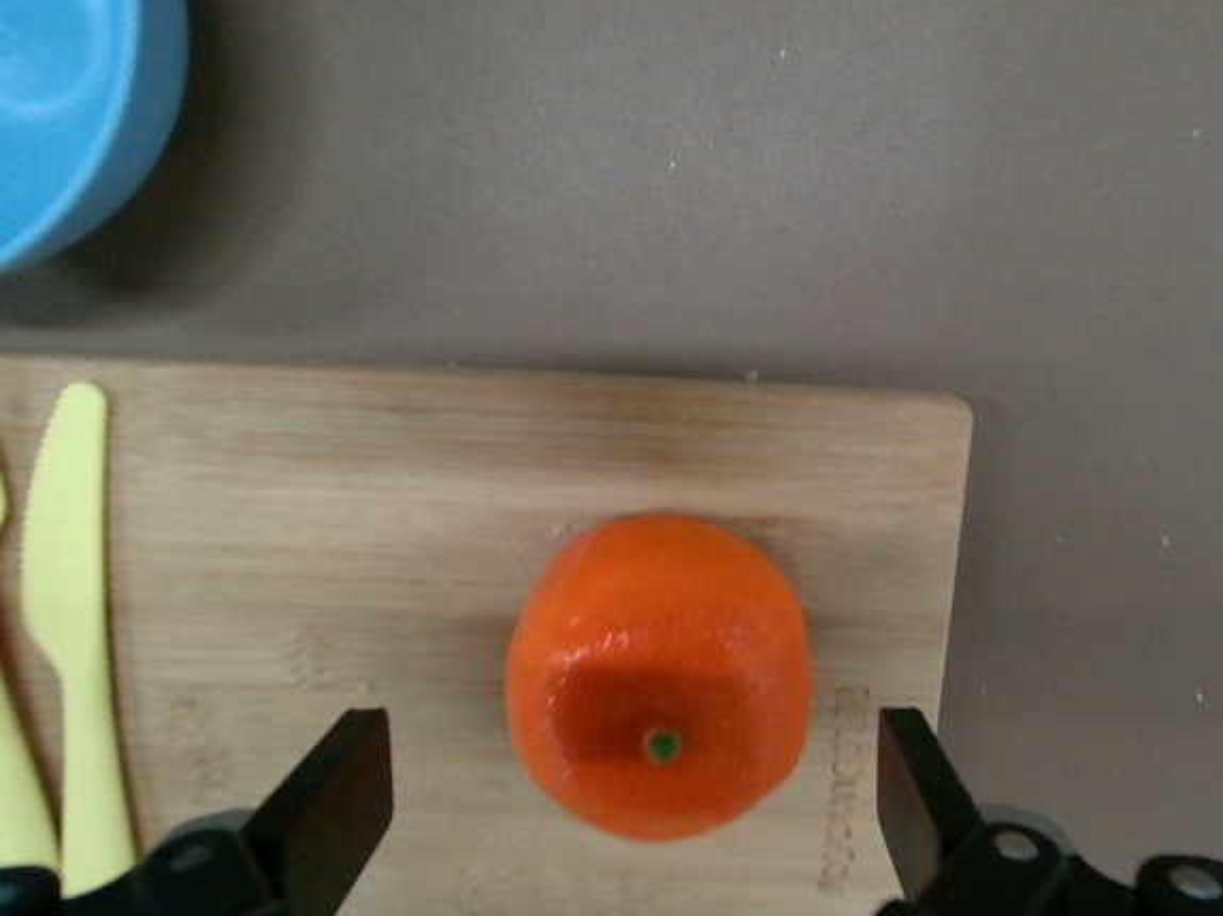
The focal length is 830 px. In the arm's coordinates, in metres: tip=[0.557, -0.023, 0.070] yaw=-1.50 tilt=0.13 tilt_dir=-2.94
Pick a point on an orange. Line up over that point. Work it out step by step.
Orange: pixel (663, 676)
Going straight down, the gripper lands at: (639, 699)
Gap right in the picture: about 0.005 m
Gap up in the picture: about 0.005 m
Picture right, in the arm's axes = (cos(yaw), sin(yaw)) = (cos(-1.50), sin(-1.50)) = (0.071, -0.997)
Picture up, in the arm's axes = (-sin(yaw), cos(yaw)) = (0.997, 0.071)
Move = gap right * picture right + gap up * picture up = 0.005 * (0.071, -0.997) + 0.005 * (0.997, 0.071) = (0.005, -0.005) m
Target = tip + move = (0.557, -0.023) + (0.005, -0.005) = (0.562, -0.028) m
Distance to move = sqrt(0.005^2 + (-0.005)^2) = 0.007 m
Lined up to begin with (within 0.02 m)? 0.007 < 0.02, so yes
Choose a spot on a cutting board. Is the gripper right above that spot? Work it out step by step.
Cutting board: pixel (429, 512)
Going straight down, the gripper lands at: (639, 699)
Gap right in the picture: about -0.058 m
Gap up in the picture: about 0.023 m
Picture right, in the arm's axes = (cos(yaw), sin(yaw)) = (cos(-1.50), sin(-1.50)) = (0.071, -0.997)
Picture up, in the arm's axes = (-sin(yaw), cos(yaw)) = (0.997, 0.071)
Move = gap right * picture right + gap up * picture up = -0.058 * (0.071, -0.997) + 0.023 * (0.997, 0.071) = (0.019, 0.059) m
Target = tip + move = (0.557, -0.023) + (0.019, 0.059) = (0.576, 0.036) m
Distance to move = sqrt(0.019^2 + 0.059^2) = 0.062 m
Lined up (within 0.02 m)? 0.062 >= 0.02, so no
